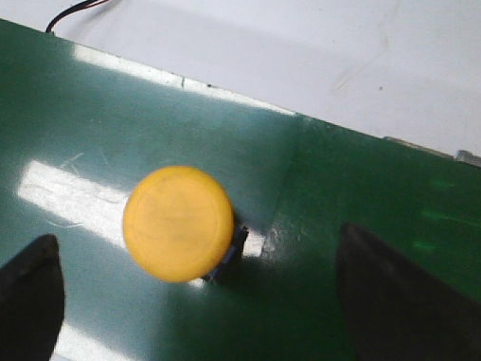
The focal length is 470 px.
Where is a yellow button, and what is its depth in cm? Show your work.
Position in the image: (177, 223)
Edges: (178, 166), (178, 281)
Apparent size = 281 - 166 = 115 px
Physical size ≈ 3.7 cm
Depth = focal length * physical size / apparent size = 470 * 3.7 / 115 = 15.1 cm
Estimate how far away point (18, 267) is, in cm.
9.6
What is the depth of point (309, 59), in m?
0.315
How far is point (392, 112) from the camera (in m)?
0.298
